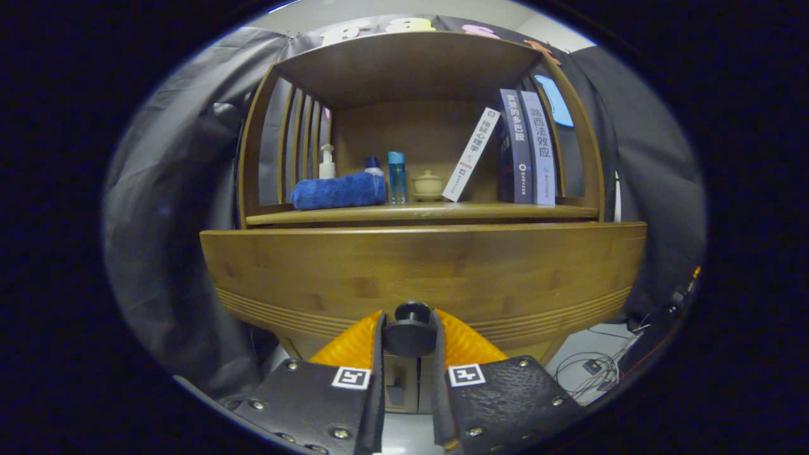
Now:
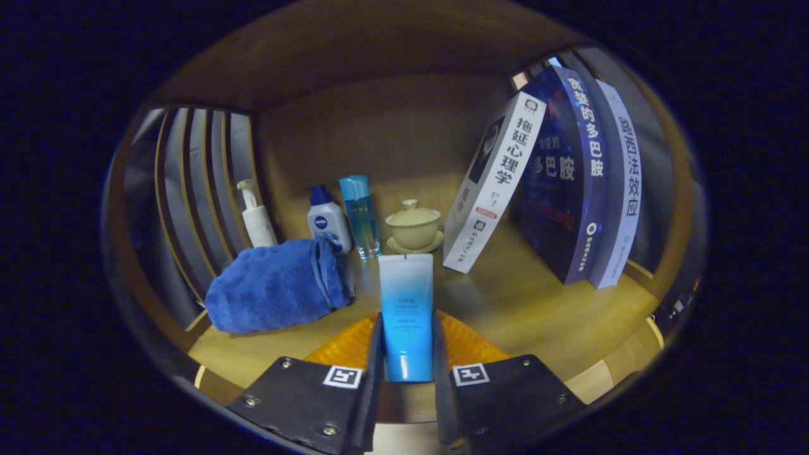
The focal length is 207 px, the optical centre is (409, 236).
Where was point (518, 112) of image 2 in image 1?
[483, 117]
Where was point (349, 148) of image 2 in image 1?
[394, 140]
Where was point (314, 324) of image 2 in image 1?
[363, 206]
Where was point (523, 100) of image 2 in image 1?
[487, 111]
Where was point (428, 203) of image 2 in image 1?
[440, 178]
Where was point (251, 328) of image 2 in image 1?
[324, 200]
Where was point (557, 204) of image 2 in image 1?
[507, 163]
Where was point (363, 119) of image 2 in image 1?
[405, 124]
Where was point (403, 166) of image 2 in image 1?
[426, 154]
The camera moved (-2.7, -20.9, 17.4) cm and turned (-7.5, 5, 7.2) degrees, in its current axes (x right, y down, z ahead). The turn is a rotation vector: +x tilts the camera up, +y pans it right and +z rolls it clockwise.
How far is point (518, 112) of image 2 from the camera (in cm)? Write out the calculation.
In image 1: (483, 117)
Lens distortion: too large to triangulate
Depth by eye ≈ 16.0 cm
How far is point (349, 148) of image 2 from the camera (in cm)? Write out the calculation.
In image 1: (394, 140)
Lens distortion: too large to triangulate
Depth by eye ≈ 34.6 cm
